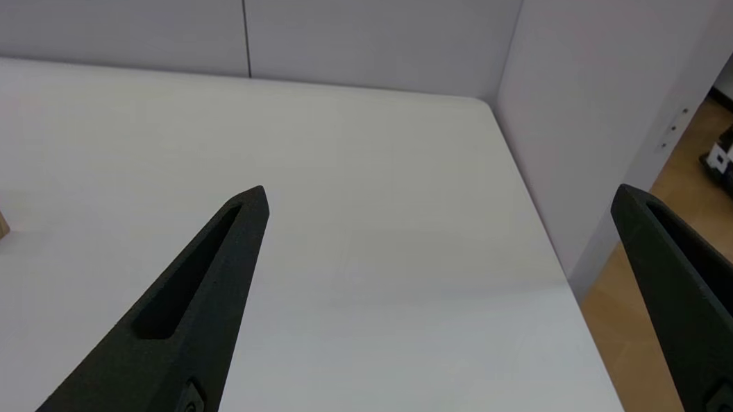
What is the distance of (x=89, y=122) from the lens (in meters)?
0.58

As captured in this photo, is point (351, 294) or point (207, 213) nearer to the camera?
point (351, 294)

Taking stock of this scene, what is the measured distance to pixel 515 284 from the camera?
407 millimetres

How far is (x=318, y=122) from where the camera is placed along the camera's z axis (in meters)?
0.63

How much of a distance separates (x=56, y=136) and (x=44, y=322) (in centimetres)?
28.5

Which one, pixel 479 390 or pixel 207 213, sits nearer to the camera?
pixel 479 390

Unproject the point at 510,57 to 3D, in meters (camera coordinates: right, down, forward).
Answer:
(0.219, -0.225, 0.670)

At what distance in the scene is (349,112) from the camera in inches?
25.79

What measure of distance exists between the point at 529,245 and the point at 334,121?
32.1 cm

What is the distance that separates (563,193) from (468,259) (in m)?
0.12

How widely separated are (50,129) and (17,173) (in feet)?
0.29

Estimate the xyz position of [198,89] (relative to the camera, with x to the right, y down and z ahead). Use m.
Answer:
(-0.242, -0.169, 0.672)

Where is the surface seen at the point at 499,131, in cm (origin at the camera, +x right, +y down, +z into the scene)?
(19.4, -10.8, 64.1)

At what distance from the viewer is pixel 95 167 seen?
0.51m

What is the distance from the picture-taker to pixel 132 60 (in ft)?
2.27

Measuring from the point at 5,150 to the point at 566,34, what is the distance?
62.6 cm

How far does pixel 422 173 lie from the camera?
545 millimetres

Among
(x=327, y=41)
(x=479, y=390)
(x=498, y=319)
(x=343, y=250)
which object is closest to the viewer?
(x=479, y=390)

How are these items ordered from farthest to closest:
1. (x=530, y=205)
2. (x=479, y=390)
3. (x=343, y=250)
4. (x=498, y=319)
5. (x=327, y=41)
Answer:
(x=327, y=41)
(x=530, y=205)
(x=343, y=250)
(x=498, y=319)
(x=479, y=390)

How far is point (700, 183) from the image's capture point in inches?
89.59

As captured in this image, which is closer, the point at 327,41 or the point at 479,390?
the point at 479,390

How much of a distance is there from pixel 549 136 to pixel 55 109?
0.61m

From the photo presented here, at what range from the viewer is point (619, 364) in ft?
4.21
